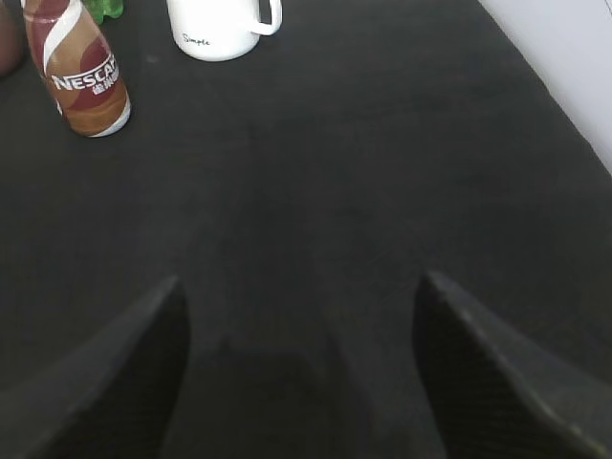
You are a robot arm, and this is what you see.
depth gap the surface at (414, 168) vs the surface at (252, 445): 11.5 cm
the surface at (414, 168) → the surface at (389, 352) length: 14.5 cm
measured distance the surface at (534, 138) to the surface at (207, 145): 25.7 cm
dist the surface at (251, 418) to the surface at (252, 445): 1.3 cm
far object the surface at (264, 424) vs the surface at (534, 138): the surface at (534, 138)
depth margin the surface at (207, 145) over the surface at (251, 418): 12.6 cm
